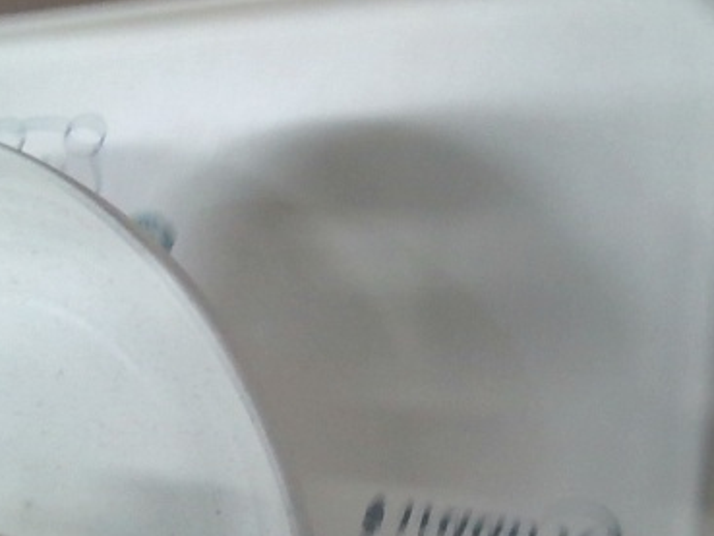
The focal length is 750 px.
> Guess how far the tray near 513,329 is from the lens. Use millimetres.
approx. 218 millimetres
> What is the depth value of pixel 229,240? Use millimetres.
approx. 256 millimetres
